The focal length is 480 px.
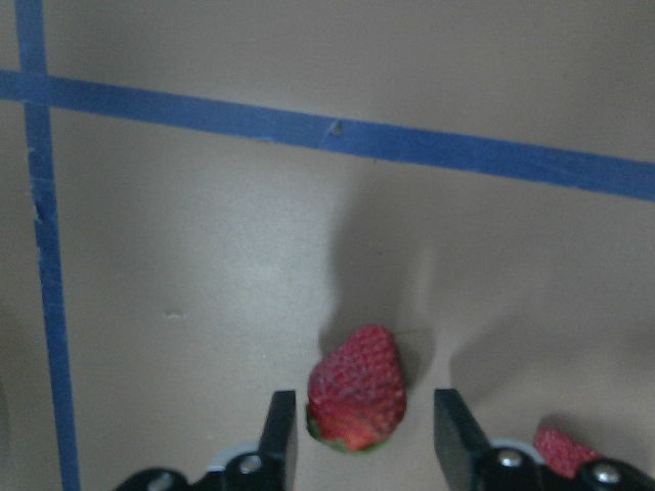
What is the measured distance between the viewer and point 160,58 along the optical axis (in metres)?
0.142

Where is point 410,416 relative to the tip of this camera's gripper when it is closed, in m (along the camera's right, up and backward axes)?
(0.016, -0.001, -0.005)

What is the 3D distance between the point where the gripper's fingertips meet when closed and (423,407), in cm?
2.1

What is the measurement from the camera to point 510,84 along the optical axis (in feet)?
0.411

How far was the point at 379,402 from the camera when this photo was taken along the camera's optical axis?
0.459 feet

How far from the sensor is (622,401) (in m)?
0.148

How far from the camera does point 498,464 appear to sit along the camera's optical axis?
109 mm

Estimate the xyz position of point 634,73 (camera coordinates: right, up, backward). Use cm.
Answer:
(7.7, 4.4, -11.9)

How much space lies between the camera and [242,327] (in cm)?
16.7

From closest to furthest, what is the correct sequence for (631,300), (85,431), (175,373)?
1. (631,300)
2. (175,373)
3. (85,431)

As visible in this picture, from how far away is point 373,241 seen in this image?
5.79 inches

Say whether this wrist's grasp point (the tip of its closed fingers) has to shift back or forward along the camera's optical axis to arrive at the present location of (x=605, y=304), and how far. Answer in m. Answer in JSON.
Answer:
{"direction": "back", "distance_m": 0.022}

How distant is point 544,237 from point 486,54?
53mm

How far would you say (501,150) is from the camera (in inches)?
5.15

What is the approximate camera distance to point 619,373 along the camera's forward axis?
0.145 meters

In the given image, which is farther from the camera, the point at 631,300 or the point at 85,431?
the point at 85,431

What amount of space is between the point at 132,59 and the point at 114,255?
0.219 feet

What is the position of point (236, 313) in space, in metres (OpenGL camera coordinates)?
(-0.032, -0.023, -0.166)

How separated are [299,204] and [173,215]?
0.044m

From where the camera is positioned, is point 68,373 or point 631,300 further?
point 68,373

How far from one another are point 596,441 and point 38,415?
21.8 cm

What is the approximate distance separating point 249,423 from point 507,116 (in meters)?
0.140

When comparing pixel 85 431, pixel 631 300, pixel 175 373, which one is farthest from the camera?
pixel 85 431

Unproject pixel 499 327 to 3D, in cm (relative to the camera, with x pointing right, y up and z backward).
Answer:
(5.3, -2.5, -14.8)

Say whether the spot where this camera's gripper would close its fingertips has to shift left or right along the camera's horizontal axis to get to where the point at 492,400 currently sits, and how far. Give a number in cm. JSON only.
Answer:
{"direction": "right", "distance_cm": 4.2}

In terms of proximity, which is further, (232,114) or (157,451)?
(157,451)

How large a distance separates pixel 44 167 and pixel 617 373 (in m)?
0.198
